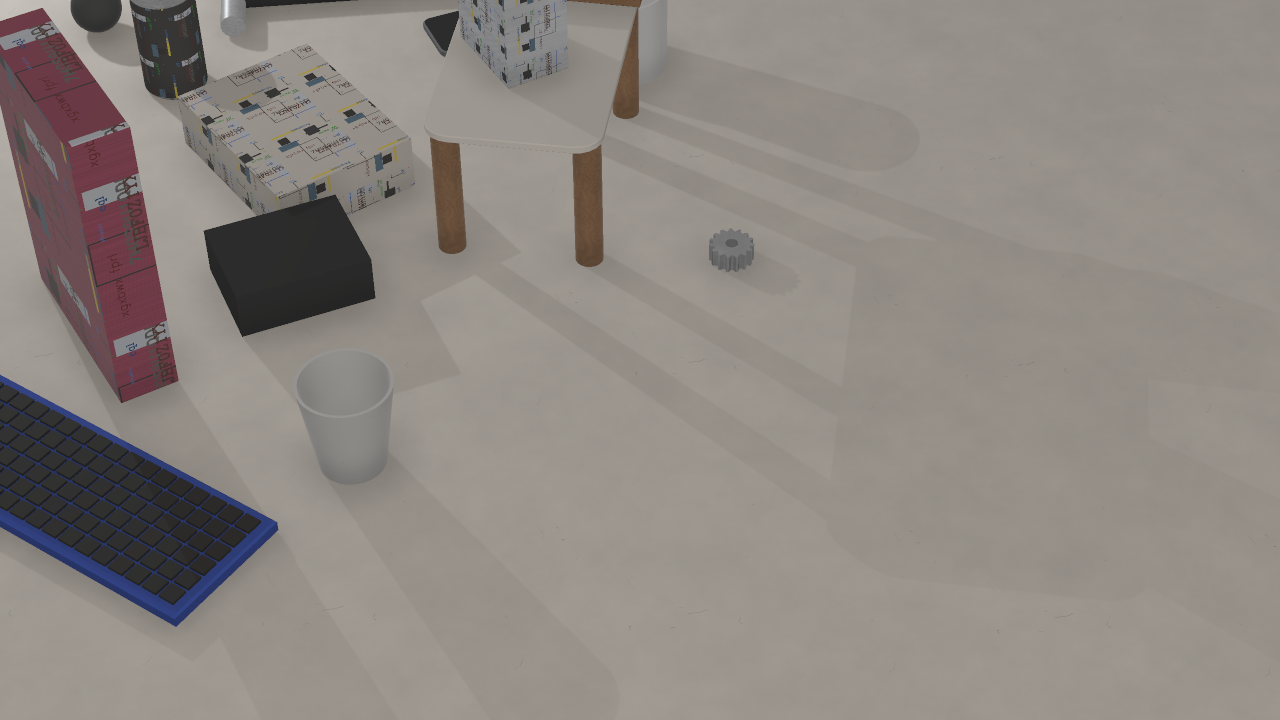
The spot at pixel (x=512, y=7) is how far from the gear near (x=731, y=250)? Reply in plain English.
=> I'd say 0.32 meters.
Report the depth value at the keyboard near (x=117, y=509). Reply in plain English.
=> Approximately 2.02 meters.
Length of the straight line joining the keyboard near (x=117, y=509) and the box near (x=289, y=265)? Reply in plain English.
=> About 0.31 meters.
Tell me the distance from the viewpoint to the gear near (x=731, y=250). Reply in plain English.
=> Somewhere near 2.26 meters.
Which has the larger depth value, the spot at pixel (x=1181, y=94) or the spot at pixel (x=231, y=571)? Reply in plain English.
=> Looks like the spot at pixel (x=1181, y=94).
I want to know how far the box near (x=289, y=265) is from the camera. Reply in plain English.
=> 2.20 meters, roughly.
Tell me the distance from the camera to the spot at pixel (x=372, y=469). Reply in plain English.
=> About 2.06 meters.
